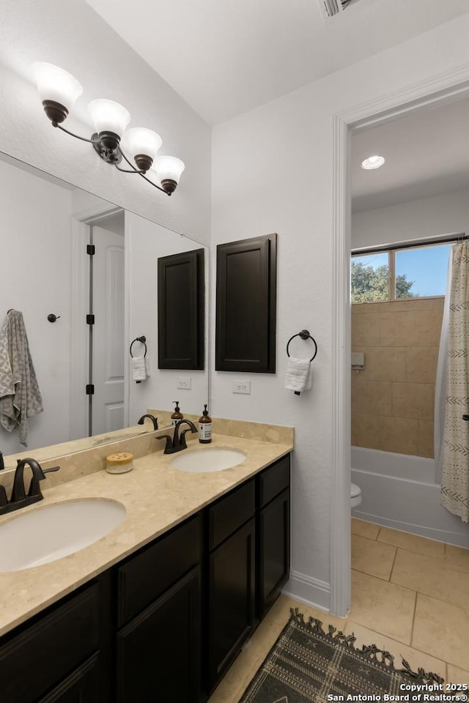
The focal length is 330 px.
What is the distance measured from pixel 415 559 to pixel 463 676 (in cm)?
87

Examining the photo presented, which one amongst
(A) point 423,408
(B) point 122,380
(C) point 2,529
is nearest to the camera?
(C) point 2,529

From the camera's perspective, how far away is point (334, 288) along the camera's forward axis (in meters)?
1.71

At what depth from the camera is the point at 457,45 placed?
144 centimetres

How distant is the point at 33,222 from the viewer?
123 centimetres

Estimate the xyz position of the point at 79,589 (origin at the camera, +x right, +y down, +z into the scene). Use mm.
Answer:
(-354, 545, 765)

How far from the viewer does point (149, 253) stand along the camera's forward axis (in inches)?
69.4

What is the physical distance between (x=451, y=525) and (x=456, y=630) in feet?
3.09

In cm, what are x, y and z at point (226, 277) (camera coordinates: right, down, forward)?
(-5, -45, 206)

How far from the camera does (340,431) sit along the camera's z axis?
66.6 inches

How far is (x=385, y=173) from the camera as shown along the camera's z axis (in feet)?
8.37

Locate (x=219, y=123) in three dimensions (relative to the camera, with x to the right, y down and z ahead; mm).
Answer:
(-95, -1441, 2111)

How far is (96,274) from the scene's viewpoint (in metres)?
1.47

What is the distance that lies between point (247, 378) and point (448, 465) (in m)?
1.67

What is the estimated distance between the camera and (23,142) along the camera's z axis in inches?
46.9

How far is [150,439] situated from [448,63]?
2.20 meters

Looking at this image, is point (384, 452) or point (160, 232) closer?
point (160, 232)

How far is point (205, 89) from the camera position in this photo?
1.85 m

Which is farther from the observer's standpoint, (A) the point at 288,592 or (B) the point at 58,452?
(A) the point at 288,592

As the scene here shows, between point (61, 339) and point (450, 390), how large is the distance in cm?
256

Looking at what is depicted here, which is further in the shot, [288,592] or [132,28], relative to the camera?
[288,592]

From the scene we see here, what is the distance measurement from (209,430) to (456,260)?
2.23 m

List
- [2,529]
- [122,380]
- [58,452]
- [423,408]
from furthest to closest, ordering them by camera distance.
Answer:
[423,408]
[122,380]
[58,452]
[2,529]
